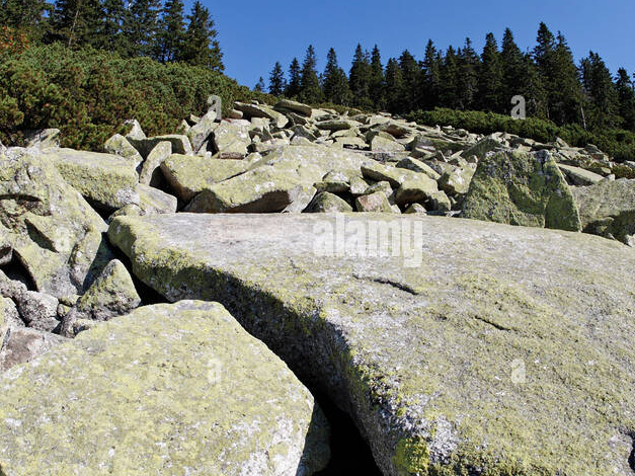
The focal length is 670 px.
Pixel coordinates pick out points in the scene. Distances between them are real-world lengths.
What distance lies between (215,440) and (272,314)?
1734mm

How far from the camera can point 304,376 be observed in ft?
20.3

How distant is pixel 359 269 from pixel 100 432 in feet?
10.2

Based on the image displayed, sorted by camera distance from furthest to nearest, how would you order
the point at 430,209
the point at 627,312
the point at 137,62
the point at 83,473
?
the point at 137,62
the point at 430,209
the point at 627,312
the point at 83,473

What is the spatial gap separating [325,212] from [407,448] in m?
7.08

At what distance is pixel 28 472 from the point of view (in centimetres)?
441

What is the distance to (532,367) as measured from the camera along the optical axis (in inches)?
207

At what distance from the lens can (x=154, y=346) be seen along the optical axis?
5578 millimetres

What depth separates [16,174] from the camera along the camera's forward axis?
9.29 metres

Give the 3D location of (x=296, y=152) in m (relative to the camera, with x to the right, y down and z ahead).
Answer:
(-0.41, -1.77, 14.26)

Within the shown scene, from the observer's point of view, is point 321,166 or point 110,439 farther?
point 321,166

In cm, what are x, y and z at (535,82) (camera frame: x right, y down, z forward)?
(2588, -1826, 7853)

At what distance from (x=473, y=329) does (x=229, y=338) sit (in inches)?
84.8

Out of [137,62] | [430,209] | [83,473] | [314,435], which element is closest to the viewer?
[83,473]

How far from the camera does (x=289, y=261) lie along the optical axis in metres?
7.15

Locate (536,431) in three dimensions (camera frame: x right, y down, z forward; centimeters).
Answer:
(154, 136, 447)

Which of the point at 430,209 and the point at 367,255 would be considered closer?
the point at 367,255

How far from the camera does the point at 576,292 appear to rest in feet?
22.4

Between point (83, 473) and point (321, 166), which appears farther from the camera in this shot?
point (321, 166)

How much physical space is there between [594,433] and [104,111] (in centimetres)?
2050

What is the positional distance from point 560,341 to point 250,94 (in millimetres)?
46146

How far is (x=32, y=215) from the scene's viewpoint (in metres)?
9.22

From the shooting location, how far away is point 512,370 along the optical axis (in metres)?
5.20
